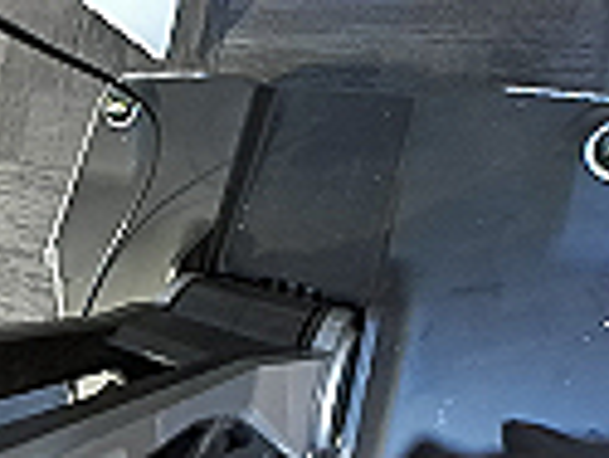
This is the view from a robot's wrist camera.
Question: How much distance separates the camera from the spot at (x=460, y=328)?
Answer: Depth: 37.3 cm.

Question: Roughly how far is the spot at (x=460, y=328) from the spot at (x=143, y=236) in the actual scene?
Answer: It's about 35.8 cm.

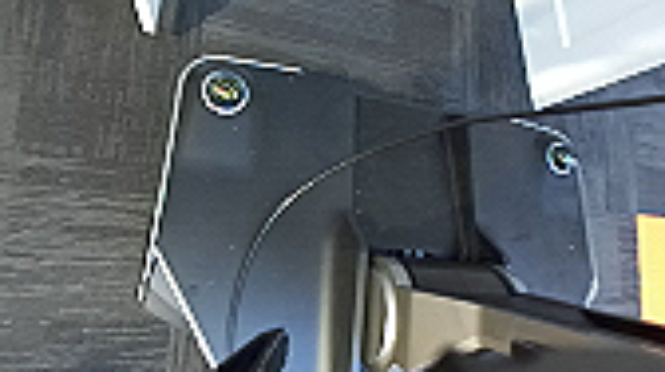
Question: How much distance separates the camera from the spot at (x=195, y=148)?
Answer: Depth: 40.4 cm.

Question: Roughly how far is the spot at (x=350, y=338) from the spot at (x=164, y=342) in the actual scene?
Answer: It's about 39.8 cm.

